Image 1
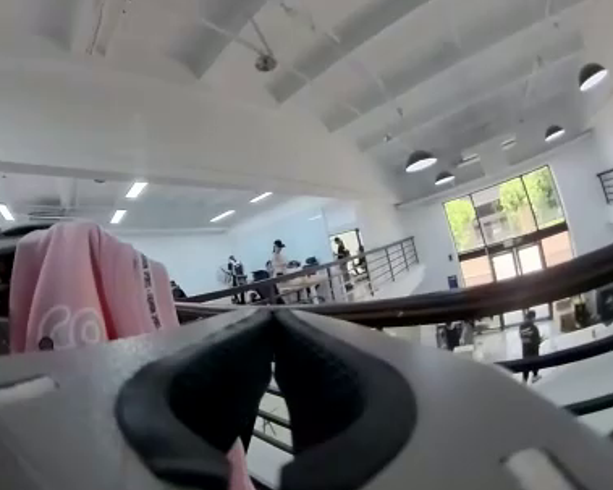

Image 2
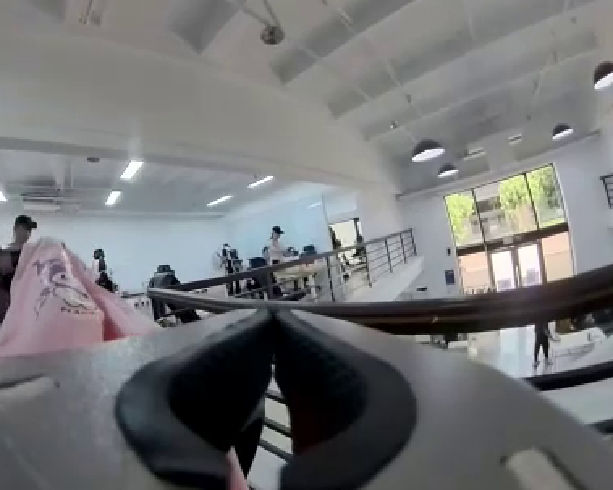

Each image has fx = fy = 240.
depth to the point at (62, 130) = 4 feet
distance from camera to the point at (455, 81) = 12 feet
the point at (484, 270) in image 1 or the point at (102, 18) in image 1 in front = the point at (102, 18) in image 1
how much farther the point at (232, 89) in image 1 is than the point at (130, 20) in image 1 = 5 feet
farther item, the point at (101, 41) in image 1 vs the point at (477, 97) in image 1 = the point at (477, 97) in image 1
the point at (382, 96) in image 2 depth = 13 feet
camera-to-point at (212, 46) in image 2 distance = 7 feet
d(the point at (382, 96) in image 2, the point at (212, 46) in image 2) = 11 feet
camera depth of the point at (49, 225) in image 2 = 13 feet
